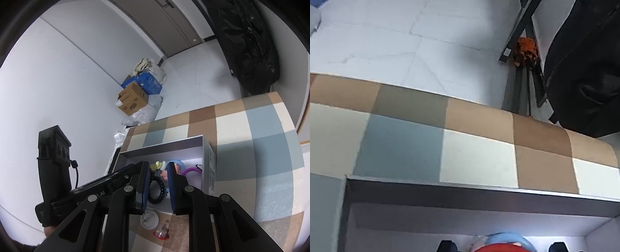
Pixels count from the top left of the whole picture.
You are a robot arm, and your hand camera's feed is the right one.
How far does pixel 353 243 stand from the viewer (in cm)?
13.2

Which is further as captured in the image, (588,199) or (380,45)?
(380,45)

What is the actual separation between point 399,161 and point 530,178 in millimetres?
106

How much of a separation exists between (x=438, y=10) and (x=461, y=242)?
4.178ft

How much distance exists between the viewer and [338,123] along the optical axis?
19.9 centimetres

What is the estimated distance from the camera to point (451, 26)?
1.181 meters

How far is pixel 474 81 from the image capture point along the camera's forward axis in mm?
970

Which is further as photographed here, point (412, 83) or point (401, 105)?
point (412, 83)

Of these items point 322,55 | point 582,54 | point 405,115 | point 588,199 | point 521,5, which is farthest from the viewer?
point 521,5

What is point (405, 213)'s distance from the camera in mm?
140

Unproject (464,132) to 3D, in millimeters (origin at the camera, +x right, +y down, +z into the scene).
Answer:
(-1, 5, 231)

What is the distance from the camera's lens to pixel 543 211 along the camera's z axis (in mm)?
151

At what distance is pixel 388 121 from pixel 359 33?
0.920 meters

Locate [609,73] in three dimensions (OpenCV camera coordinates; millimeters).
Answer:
(229, -96, 397)

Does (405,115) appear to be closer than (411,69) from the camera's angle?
Yes

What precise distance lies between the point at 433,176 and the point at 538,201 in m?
0.083

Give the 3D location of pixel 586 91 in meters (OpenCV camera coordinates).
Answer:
(0.205, -0.066, 0.440)

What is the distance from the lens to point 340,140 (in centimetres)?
19.0

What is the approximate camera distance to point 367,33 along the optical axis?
993 millimetres

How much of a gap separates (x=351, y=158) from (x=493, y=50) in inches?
41.22

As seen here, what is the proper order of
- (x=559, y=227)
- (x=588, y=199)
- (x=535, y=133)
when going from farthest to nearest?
(x=535, y=133) > (x=559, y=227) > (x=588, y=199)

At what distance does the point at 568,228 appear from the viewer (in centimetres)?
17.3

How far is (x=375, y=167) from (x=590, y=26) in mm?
440
